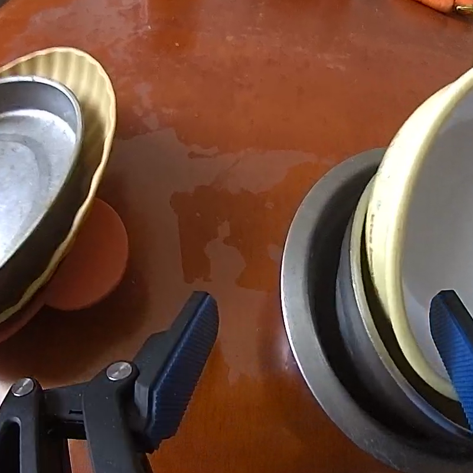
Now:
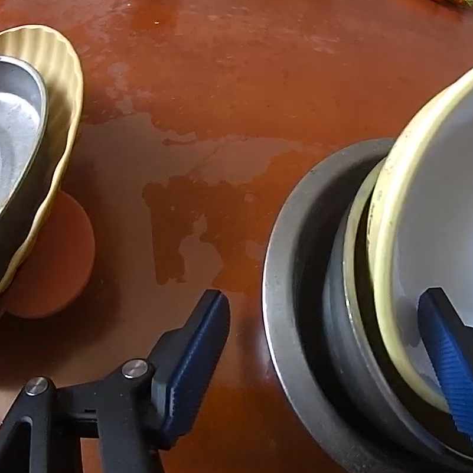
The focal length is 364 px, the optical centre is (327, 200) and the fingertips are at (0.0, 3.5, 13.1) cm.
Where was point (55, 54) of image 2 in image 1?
[85, 74]
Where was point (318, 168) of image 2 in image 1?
[328, 176]
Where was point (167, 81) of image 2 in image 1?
[189, 99]
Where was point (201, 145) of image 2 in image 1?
[223, 157]
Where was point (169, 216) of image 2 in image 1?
[195, 221]
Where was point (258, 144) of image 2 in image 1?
[275, 156]
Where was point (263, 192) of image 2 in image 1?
[281, 200]
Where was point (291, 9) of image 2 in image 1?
[303, 27]
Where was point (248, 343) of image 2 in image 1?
[267, 337]
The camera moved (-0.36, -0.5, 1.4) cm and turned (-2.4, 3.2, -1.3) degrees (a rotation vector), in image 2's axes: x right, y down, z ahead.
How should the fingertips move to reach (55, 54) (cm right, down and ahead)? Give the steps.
Same point in image 1: (85, 74)
Lens distortion: too large to triangulate
Depth by eye: about 11.3 cm
Right of the camera: about -11.6 cm
Down from the camera: about -6.2 cm
From the fingertips = (right, down, depth) - fingertips = (-11.6, -6.2, 11.3) - (0.0, 3.5, 13.1) = (-11.6, -9.7, -1.8) cm
Between the fingers? no
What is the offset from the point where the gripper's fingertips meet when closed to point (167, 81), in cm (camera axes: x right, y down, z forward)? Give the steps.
Same point in image 1: (189, 99)
Lens distortion: too large to triangulate
Depth by eye: about 19.1 cm
Right of the camera: about -9.4 cm
Down from the camera: about -7.0 cm
From the fingertips = (right, down, depth) - fingertips = (-9.4, -7.0, 19.1) - (0.0, 3.5, 13.1) = (-9.4, -10.5, 6.0) cm
Between the fingers? no
